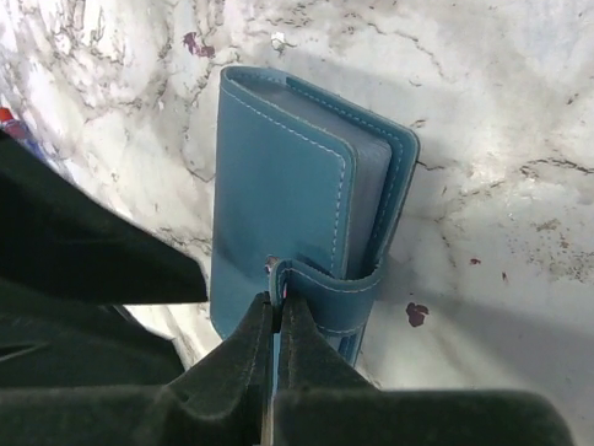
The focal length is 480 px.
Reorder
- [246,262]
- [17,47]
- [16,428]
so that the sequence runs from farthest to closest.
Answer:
[17,47] > [246,262] > [16,428]

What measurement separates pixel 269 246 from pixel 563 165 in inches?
3.51

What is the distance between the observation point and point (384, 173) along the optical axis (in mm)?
136

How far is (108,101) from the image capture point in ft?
0.993

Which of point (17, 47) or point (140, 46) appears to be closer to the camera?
point (140, 46)

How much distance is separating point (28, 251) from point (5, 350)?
4.4cm

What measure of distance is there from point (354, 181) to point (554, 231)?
5.0 centimetres

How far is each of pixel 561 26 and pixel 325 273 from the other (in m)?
0.084

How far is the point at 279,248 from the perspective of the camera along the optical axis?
0.156 m

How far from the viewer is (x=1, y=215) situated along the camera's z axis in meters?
0.150

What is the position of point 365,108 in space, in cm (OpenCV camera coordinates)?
(2.1, -3.5, 14.8)

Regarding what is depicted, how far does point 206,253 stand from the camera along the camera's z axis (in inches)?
10.03

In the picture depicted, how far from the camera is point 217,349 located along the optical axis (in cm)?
9.8

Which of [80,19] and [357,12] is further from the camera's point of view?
[80,19]

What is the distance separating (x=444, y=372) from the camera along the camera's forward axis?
5.96 inches

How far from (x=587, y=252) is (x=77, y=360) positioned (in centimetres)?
13.1

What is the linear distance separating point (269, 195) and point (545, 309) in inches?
3.33

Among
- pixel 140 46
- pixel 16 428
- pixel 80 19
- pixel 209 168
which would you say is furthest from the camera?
pixel 80 19

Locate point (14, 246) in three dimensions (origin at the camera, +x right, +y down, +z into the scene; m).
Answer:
(-0.092, 0.008, 0.157)

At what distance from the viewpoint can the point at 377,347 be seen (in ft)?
0.566

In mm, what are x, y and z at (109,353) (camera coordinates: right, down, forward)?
(-49, 34, 126)

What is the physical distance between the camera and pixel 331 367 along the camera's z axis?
0.087 meters

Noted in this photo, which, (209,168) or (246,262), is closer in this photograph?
(246,262)
